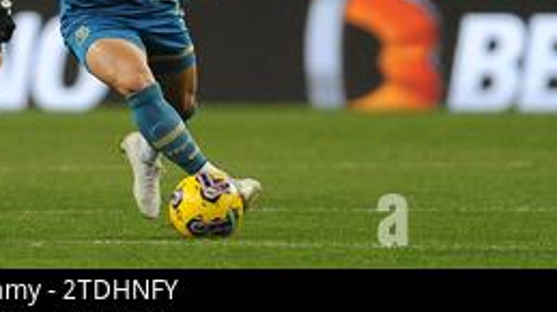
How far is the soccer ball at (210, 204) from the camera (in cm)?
1028.9
